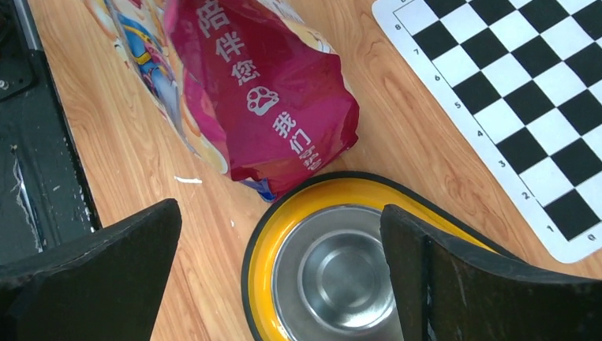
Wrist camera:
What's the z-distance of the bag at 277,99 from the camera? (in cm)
About 21 centimetres
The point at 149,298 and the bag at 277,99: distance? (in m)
About 0.13 metres
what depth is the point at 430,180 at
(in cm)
About 35 centimetres
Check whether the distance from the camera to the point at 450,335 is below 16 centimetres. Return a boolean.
True
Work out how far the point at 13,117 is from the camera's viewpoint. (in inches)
About 16 inches
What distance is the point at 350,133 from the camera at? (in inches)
About 12 inches
